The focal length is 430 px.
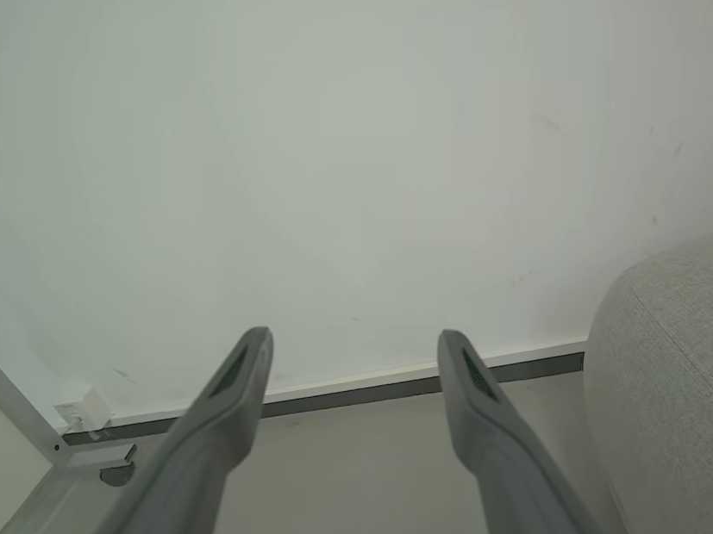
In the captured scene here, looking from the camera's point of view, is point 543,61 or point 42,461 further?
point 42,461

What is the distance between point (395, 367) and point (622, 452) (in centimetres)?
45.6

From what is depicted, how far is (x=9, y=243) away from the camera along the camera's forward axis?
2.559ft

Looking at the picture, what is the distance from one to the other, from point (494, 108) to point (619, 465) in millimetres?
445

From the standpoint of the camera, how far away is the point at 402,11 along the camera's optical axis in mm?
541

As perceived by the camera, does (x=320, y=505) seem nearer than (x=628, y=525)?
No

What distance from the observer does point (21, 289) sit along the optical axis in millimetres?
825

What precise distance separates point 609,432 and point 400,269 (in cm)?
38.2

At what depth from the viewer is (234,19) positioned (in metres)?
0.571

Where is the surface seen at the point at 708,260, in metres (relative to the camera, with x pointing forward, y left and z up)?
(0.353, -0.301, 0.006)

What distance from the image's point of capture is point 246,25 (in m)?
0.573

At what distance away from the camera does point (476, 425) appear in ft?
0.258

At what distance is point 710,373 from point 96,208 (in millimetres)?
832

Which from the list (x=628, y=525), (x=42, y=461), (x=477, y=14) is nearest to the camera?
(x=628, y=525)

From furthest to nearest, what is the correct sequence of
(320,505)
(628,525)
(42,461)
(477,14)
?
(42,461), (320,505), (477,14), (628,525)

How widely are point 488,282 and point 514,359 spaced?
0.157 metres

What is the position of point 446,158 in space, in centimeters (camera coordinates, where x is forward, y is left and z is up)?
(60.7, -12.4, 15.1)

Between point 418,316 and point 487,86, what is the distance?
0.360 meters

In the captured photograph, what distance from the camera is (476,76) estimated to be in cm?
55.9

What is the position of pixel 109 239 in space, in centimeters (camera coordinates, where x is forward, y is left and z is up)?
(74.4, 43.3, 4.7)

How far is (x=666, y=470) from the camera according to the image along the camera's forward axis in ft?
0.910

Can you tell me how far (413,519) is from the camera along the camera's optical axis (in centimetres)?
57.6

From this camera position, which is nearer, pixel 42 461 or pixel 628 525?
pixel 628 525
